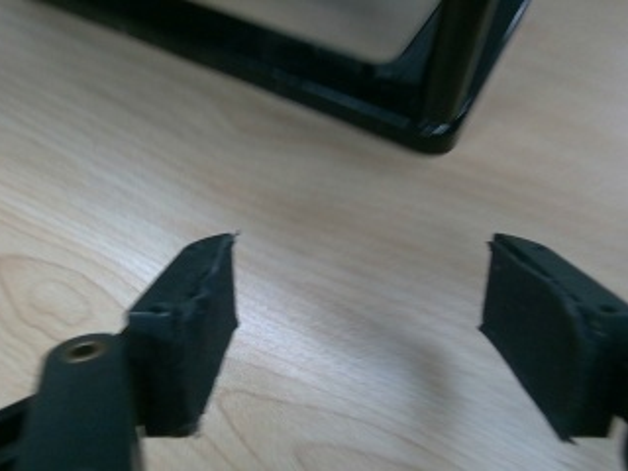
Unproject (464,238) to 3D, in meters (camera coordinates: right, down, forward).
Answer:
(0.055, 0.001, 0.153)

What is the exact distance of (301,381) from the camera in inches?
5.17

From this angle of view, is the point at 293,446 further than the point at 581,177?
No

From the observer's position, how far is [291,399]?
0.129 meters

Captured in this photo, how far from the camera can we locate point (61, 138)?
187 mm

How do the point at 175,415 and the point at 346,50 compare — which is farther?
the point at 346,50

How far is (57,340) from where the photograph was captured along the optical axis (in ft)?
0.468

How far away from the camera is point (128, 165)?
7.00 inches

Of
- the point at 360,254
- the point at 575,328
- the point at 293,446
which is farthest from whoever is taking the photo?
the point at 360,254

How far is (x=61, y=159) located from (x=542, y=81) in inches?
8.46

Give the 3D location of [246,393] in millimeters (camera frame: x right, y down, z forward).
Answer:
(-21, 48, 131)

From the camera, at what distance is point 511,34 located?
20.1 centimetres

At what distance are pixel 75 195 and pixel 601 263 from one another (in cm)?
19.9

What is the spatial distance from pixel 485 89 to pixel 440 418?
0.144 metres

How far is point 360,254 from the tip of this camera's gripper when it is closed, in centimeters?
4.0

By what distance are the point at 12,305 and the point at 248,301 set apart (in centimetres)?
8.2

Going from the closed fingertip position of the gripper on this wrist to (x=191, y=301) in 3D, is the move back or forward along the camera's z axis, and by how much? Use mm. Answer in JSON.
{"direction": "back", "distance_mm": 42}

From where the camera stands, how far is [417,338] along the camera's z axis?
13.6 centimetres

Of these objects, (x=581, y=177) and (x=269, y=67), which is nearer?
(x=581, y=177)

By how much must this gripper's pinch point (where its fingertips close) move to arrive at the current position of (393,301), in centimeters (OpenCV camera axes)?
(1.5, 1.6, 3.1)

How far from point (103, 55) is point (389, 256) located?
17.5 centimetres

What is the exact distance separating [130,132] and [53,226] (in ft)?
0.167

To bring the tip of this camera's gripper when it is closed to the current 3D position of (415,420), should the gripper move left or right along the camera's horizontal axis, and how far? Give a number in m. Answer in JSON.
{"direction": "right", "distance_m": 0.018}

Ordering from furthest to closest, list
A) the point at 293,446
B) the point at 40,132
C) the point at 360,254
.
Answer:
the point at 40,132 → the point at 360,254 → the point at 293,446

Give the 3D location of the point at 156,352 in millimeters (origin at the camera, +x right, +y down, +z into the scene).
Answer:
(-24, 18, 65)

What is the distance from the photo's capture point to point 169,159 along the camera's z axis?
0.178m

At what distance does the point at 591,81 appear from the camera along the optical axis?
19.1cm
